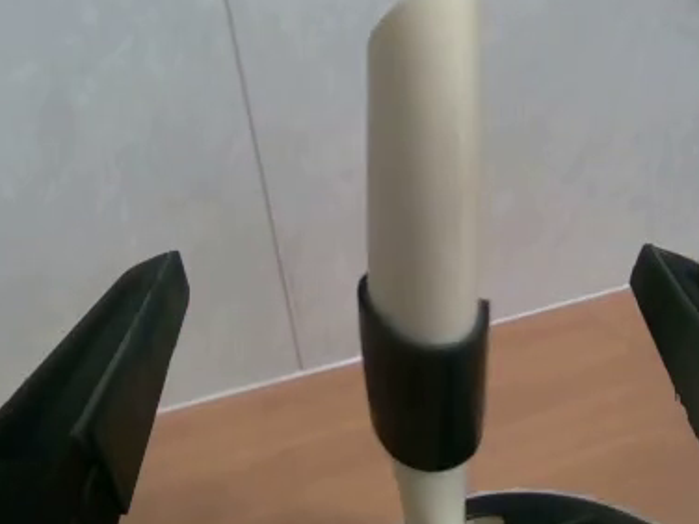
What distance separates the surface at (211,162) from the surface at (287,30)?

Going straight from the surface at (211,162) to the surface at (287,30) covers 0.113 m.

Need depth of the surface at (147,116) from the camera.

From the viewpoint of this photo, the surface at (147,116) is 0.451 m away.

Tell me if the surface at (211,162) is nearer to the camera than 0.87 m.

Yes.

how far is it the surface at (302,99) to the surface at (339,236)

The distance of the surface at (302,99) from the surface at (339,236) is about 0.122 m.

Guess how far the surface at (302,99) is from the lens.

From the lens, the surface at (302,99) is about 0.478 m away.

